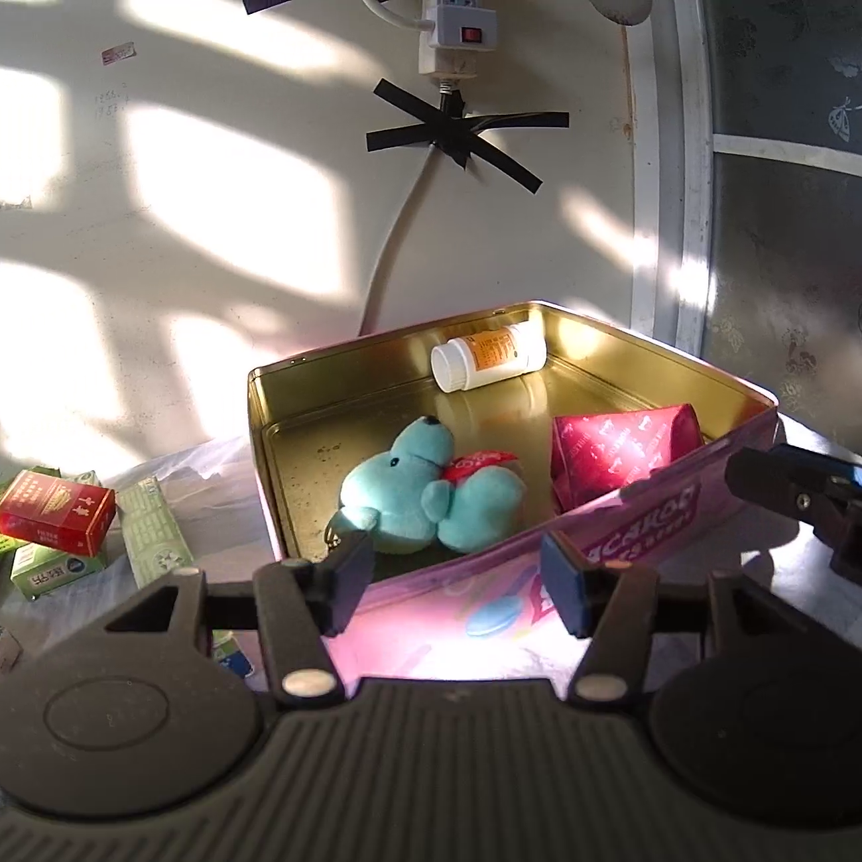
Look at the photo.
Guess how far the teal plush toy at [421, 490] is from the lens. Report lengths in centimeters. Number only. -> 26
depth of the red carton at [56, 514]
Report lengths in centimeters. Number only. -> 26
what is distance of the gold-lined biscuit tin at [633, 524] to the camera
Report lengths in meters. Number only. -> 0.23
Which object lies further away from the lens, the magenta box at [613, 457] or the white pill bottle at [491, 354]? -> white pill bottle
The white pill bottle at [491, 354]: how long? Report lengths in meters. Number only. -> 0.12
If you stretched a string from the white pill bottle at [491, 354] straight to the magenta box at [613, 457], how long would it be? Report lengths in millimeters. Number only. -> 204
